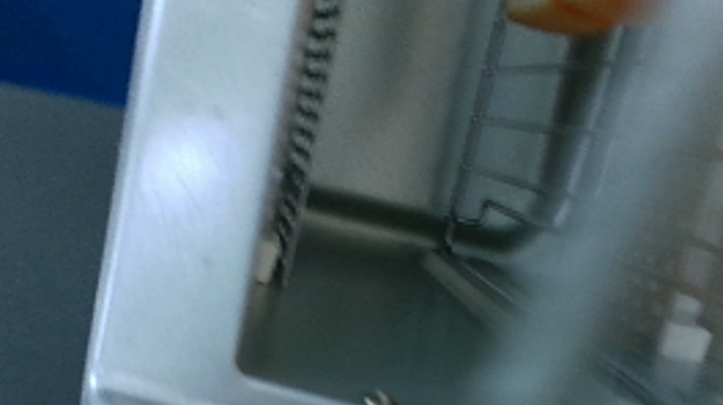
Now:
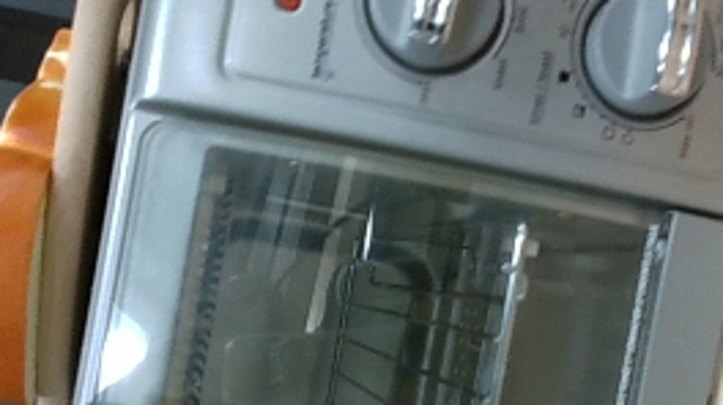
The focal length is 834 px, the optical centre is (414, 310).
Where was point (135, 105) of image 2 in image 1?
out of view
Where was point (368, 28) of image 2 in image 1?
out of view
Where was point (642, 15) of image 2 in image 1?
out of view
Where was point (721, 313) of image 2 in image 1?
out of view
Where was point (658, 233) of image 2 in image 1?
out of view
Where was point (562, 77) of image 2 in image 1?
out of view
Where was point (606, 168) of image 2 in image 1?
out of view
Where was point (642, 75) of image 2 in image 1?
out of view
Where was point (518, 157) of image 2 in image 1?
out of view
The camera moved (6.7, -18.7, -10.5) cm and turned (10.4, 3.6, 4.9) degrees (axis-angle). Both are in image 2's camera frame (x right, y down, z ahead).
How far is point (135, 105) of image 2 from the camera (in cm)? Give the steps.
Same point in image 1: out of view, so can't triangulate
Depth by eye ≈ 23.0 cm
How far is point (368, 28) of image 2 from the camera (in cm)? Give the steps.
Same point in image 1: out of view, so can't triangulate
Depth by eye ≈ 22.6 cm
